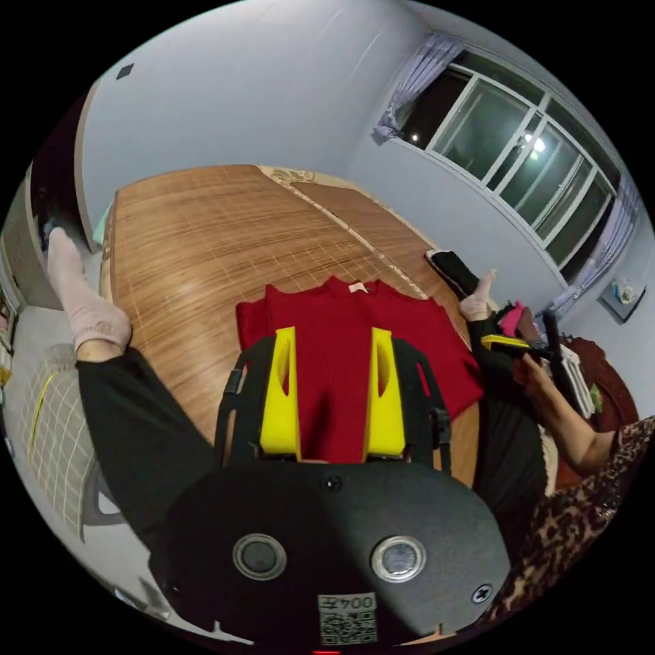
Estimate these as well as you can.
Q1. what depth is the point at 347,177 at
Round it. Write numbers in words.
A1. Two hundred thirteen centimetres.

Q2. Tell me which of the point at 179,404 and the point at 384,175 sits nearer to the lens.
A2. The point at 179,404.

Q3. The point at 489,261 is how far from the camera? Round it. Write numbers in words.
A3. One hundred fifty-five centimetres.

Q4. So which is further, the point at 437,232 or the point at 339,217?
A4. The point at 437,232.

